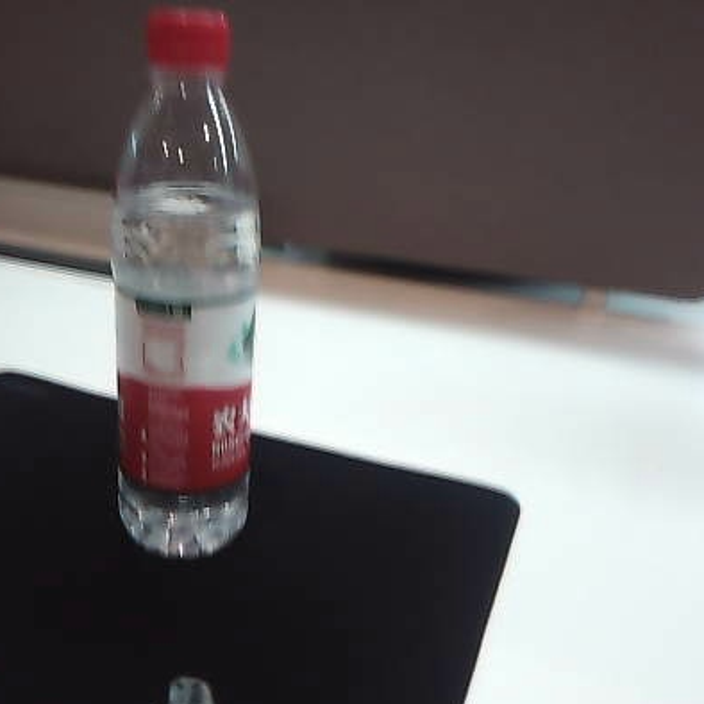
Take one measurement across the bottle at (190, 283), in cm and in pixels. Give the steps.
True span ≈ 5.9 cm
Opposite edges: (117, 283), (256, 283)
Apparent span = 256 − 117 = 139 px
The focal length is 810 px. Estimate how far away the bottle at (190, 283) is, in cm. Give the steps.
Distance = focal length × true span ÷ apparent span = 810 × 5.9 ÷ 139 = 34.4 cm
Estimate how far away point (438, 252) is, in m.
0.758
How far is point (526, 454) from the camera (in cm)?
49.5
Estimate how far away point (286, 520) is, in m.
0.418
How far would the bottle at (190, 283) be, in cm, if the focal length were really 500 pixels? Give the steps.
Distance = focal length × true span ÷ apparent span = 500 × 5.9 ÷ 139 = 21.2 cm
